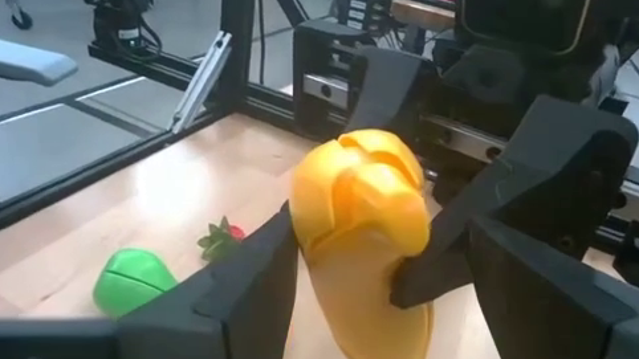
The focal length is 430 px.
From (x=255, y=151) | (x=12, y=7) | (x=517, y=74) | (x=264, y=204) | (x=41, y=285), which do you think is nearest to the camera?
(x=517, y=74)

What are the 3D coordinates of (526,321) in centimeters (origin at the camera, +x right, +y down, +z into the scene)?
(3.8, 2.6, 7.7)

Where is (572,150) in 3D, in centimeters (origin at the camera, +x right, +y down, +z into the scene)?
(7.1, -0.8, 11.7)

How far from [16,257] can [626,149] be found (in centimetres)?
40.7

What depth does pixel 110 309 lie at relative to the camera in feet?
0.97

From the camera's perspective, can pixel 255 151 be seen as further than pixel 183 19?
No

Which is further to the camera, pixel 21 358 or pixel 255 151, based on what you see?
pixel 255 151

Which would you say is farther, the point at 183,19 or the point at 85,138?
the point at 183,19

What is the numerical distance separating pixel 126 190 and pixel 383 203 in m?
0.42

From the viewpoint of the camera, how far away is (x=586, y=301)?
0.06 m

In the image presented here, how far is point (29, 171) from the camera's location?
1738 mm

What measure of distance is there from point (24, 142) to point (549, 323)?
7.485 ft

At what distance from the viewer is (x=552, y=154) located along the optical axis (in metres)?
0.12

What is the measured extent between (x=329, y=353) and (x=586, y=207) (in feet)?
0.78

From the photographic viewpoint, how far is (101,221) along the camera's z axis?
1.307 feet

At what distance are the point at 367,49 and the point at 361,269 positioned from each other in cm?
9.9

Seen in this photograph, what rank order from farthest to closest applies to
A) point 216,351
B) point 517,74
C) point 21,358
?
point 517,74 > point 216,351 > point 21,358

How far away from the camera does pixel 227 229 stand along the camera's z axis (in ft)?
1.19

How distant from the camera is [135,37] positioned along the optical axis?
0.71 m

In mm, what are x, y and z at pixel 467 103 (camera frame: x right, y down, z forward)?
(57, -29, 163)

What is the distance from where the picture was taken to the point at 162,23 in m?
3.33

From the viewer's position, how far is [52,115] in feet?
7.09

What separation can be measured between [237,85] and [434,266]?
54.8 centimetres
